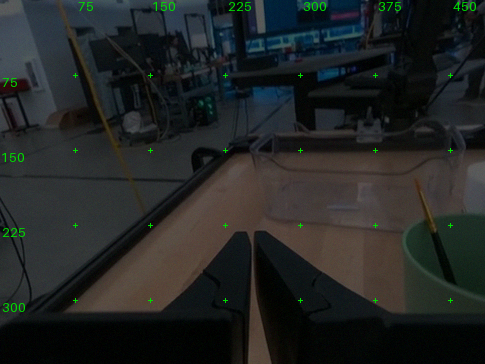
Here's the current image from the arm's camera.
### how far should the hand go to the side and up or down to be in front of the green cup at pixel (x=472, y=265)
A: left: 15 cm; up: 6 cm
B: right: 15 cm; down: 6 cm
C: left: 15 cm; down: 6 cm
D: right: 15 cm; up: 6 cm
B

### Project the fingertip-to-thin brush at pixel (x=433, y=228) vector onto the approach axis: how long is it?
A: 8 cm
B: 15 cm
A

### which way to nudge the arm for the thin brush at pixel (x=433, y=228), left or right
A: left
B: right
B

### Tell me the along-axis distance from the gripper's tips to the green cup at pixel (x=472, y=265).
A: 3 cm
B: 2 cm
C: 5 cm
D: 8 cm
D

